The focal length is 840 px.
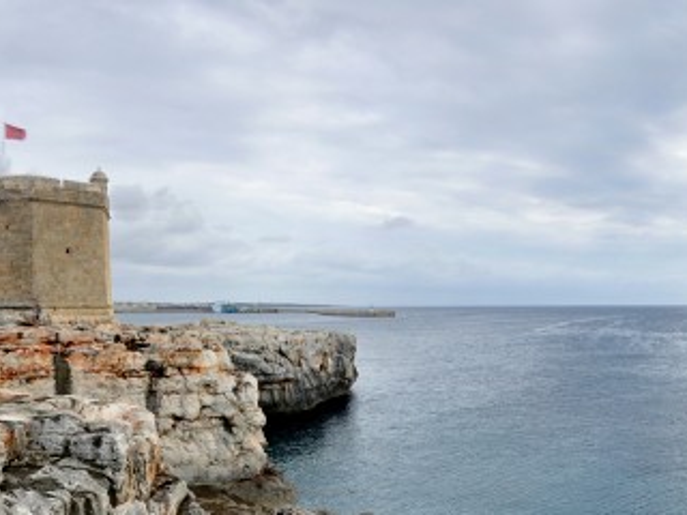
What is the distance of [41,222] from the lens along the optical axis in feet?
101

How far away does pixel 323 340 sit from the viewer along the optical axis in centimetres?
5648

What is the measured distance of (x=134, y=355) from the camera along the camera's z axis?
77.2 feet

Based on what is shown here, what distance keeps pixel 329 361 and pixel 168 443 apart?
31480 mm

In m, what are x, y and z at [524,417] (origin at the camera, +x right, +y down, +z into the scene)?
(10.04, 8.90, 47.12)

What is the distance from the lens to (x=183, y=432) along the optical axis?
24.8 meters

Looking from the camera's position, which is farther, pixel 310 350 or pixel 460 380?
pixel 460 380

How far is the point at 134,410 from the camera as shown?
1387cm

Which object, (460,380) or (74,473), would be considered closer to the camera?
(74,473)

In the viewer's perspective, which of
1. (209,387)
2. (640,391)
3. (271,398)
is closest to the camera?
(209,387)

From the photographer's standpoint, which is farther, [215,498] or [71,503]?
[215,498]

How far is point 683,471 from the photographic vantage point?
33691 millimetres

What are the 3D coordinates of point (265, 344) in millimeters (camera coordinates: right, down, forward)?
(-4639, 5120, 49002)

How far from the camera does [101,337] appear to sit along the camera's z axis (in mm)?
23103

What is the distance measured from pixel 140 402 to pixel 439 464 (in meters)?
16.0

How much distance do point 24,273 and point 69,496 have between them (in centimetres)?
2274

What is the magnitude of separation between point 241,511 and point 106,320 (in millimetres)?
12495

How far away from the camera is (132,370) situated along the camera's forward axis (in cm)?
2337

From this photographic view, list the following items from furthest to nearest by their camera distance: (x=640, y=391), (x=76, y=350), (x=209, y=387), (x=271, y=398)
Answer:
(x=640, y=391) > (x=271, y=398) > (x=209, y=387) > (x=76, y=350)

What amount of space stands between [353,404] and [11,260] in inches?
1094

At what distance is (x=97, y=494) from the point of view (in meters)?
10.0

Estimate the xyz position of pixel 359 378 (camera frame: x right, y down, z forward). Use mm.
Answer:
(1267, 9937, 68621)

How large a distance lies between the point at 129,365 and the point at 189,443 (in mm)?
3259
